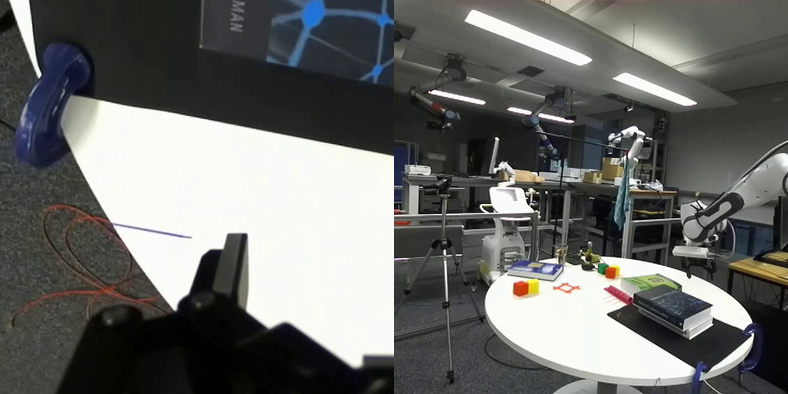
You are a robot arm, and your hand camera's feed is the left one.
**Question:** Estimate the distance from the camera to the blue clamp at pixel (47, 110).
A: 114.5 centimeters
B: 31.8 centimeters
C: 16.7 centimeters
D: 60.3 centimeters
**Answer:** B

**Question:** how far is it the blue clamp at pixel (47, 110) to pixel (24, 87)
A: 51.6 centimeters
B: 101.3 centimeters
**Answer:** B

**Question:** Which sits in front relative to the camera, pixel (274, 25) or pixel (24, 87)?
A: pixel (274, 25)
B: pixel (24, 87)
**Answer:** A

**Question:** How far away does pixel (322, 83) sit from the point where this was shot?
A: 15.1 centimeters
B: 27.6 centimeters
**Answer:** B

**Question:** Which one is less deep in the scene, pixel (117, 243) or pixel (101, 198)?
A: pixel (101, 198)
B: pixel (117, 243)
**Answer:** A

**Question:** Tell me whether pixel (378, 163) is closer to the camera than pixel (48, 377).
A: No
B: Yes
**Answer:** B

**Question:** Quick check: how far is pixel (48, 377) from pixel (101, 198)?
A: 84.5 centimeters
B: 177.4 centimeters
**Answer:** B

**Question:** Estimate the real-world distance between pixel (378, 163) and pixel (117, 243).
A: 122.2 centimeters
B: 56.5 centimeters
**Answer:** A

